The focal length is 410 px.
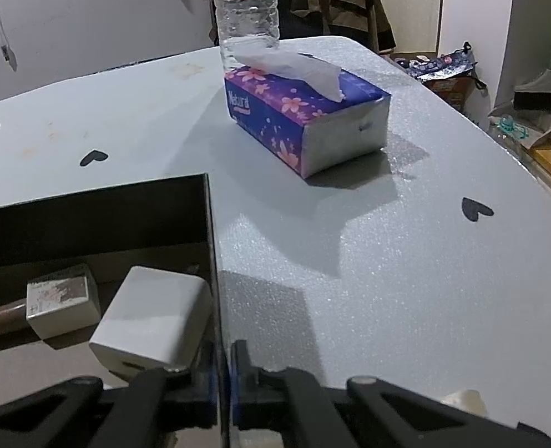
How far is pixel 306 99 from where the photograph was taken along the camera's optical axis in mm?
293

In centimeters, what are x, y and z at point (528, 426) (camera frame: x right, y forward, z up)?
(13.0, 16.0, -9.7)

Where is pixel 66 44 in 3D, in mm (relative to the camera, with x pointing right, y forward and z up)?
(-555, 952, 504)

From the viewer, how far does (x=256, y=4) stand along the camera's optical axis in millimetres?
372

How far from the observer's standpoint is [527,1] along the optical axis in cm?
115.3

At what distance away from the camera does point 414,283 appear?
0.763ft

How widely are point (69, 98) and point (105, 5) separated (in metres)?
0.65

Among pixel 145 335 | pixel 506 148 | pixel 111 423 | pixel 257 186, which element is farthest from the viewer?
pixel 506 148

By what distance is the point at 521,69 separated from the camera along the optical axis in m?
1.34

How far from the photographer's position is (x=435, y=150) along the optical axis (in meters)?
0.34

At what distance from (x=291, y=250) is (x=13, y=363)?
0.18m

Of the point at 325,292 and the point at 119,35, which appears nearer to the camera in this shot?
the point at 325,292

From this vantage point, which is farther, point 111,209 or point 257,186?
point 257,186

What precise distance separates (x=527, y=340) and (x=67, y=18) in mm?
1171

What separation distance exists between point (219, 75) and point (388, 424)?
47.7 cm

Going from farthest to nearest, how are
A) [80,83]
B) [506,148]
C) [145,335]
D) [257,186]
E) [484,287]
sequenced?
[506,148]
[80,83]
[257,186]
[484,287]
[145,335]

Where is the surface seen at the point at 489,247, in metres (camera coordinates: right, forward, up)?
(0.145, 0.253, -0.014)

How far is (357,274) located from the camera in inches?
9.40

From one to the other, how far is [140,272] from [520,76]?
1679mm

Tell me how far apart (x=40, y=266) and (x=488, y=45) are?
1.69m

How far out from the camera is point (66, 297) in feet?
0.66

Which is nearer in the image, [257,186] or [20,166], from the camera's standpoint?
[257,186]

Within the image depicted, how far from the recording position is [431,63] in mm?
1532
